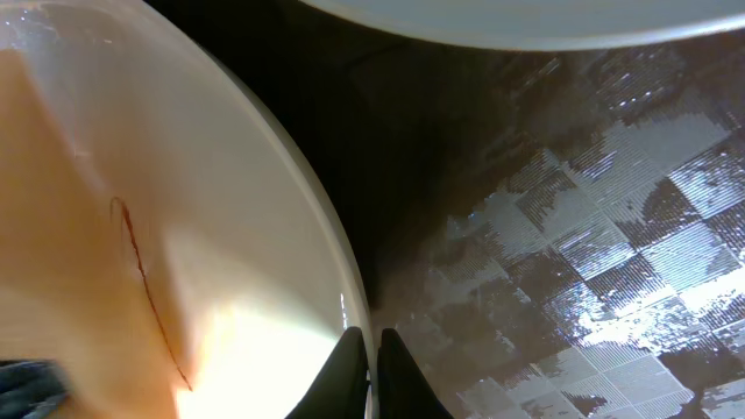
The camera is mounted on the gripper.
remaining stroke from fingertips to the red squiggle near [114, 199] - 1.0 in
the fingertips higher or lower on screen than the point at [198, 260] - Lower
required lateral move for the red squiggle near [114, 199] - Left
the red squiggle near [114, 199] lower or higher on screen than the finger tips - Higher
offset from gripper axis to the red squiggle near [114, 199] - 2.9 in to the left, then 1.1 in up
